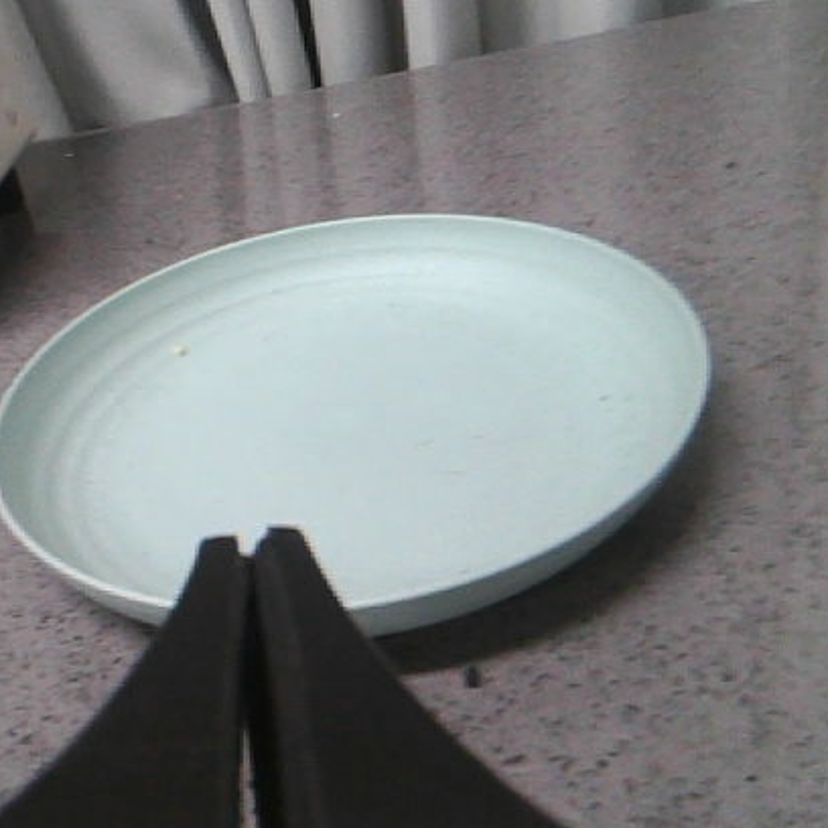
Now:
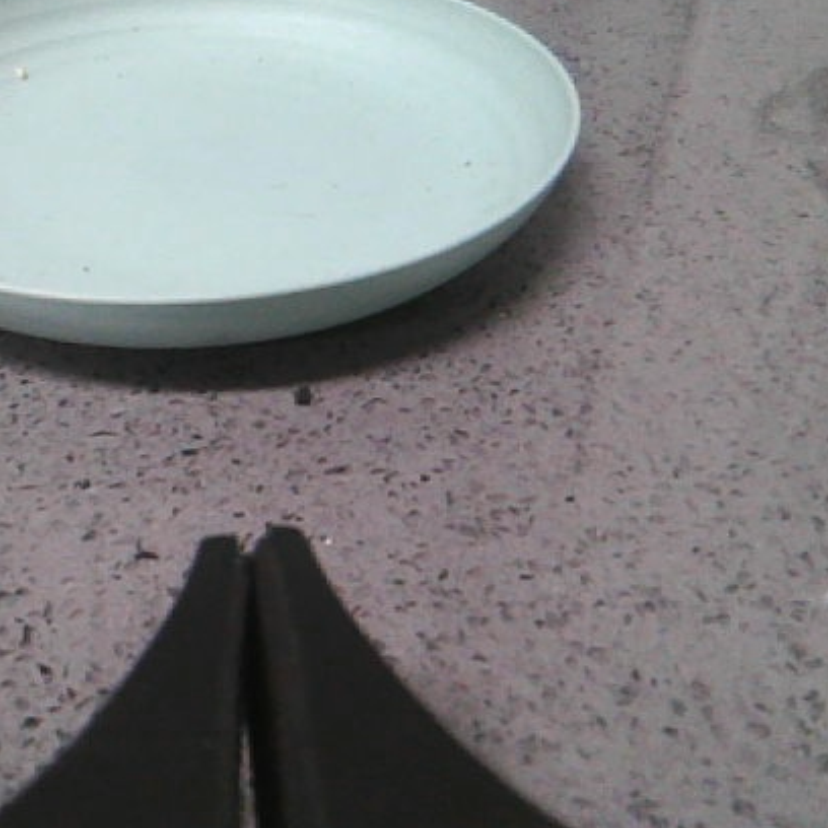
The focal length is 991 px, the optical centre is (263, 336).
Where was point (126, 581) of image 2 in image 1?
out of view
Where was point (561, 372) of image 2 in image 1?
[726, 629]
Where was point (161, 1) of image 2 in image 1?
[294, 263]
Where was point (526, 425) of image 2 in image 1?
[699, 694]
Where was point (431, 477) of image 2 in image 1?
[609, 762]
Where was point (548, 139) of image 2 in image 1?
[678, 376]
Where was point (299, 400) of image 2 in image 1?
[469, 682]
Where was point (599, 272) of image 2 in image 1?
[752, 508]
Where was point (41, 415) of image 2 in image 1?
hidden
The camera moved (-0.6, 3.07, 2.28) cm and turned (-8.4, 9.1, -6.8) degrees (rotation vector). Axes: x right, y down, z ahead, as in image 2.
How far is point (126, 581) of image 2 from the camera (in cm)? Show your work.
In image 1: out of view, so can't triangulate
Depth ≈ 16.6 cm
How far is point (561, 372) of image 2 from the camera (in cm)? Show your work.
In image 1: (726, 629)
Lens distortion: small
With the camera's turn undone = (726, 629) rotated by (8.4, -9.1, 6.8) degrees = (509, 504)
Disparity in y = 504 - 372 = 132 px
Pixels from centre = 504 - 336 = 168 px
Depth = (focal length · move down - pixels from centre · move ahead) / disparity = (991 · 3.07 - 168 · 2.28) / 132 = (3042.37 - 383.04) / 132 = 2659.33 / 132 = 20.1 cm
